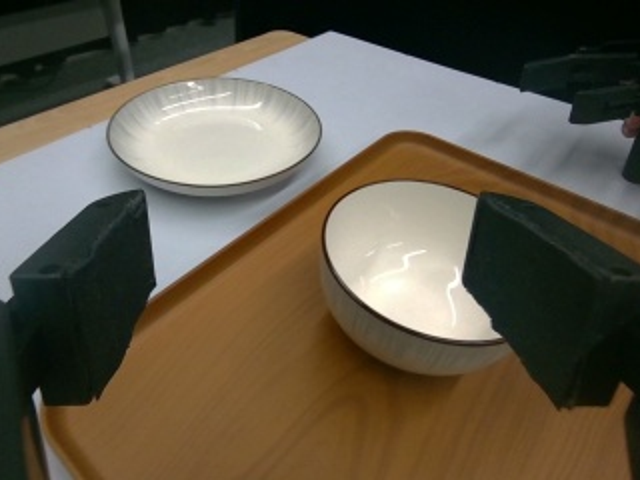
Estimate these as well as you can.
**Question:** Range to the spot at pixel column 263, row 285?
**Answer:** 28.1 cm

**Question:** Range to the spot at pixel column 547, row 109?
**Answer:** 51.6 cm

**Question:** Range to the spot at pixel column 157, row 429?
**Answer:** 20.7 cm

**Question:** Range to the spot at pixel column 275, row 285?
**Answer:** 28.2 cm

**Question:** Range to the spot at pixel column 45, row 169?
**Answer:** 35.2 cm

